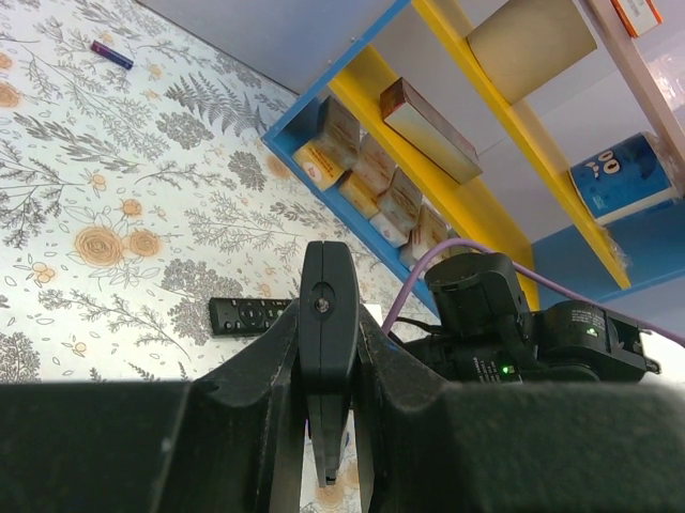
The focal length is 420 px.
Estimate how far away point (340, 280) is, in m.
0.095
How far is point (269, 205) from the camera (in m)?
0.551
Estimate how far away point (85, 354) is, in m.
0.326
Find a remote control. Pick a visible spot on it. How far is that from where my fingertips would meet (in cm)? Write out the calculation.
Where the fingertips would meet: pixel (330, 311), depth ~ 14.9 cm
Remote control: pixel (239, 317), depth ~ 42.6 cm
Ahead = object depth - fingertip depth = 42.6 - 14.9 = 27.7 cm
Right of the fingertips ~ -9.5 cm
Down from the fingertips ~ 4.0 cm
Distance = sqrt(ahead**2 + right**2 + down**2) = sqrt(27.7**2 + (-9.5)**2 + 4.0**2) = 29.6 cm
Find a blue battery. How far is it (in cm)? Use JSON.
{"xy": [96, 47], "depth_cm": 45.9}
